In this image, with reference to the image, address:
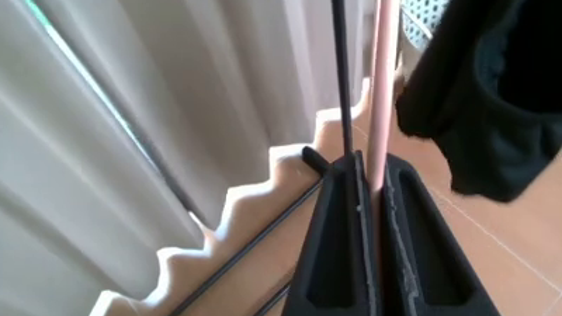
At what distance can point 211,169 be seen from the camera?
121.0 centimetres

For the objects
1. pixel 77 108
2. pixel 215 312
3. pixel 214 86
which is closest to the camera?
pixel 77 108

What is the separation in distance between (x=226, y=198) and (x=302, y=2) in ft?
1.91

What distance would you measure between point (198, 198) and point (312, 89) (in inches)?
17.08

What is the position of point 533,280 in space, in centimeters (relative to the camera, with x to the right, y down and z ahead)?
(66.0, 31.9, 110.6)

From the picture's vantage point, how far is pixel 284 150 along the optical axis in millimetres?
1410

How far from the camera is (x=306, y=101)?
49.38 inches

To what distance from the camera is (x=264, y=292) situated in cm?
121.8

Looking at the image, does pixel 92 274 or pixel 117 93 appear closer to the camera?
pixel 117 93

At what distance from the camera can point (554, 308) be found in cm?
105.8

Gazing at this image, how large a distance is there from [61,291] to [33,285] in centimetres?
8.9

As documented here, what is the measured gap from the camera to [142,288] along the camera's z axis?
121.4 centimetres

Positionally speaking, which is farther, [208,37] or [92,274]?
[92,274]

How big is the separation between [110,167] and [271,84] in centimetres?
42.5

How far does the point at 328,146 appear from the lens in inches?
56.17

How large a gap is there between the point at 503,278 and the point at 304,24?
0.83 meters

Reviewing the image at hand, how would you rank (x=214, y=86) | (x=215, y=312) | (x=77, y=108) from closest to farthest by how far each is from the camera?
(x=77, y=108)
(x=214, y=86)
(x=215, y=312)

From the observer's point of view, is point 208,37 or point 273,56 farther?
point 273,56

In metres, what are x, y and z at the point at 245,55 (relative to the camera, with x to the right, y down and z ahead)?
(-0.076, -0.230, 1.065)

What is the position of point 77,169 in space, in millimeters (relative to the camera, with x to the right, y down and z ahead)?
(-398, 24, 958)

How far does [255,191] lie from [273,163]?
105 millimetres

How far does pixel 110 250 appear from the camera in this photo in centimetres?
107.0

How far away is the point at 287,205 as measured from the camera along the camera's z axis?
1.34m
